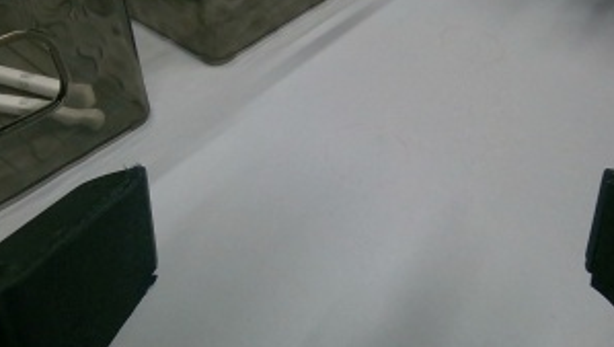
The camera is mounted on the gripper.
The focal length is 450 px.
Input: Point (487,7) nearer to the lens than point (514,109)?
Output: no
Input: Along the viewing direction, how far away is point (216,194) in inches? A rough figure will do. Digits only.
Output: 7
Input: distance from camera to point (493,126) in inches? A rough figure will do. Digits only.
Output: 9
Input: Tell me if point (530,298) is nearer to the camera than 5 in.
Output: no
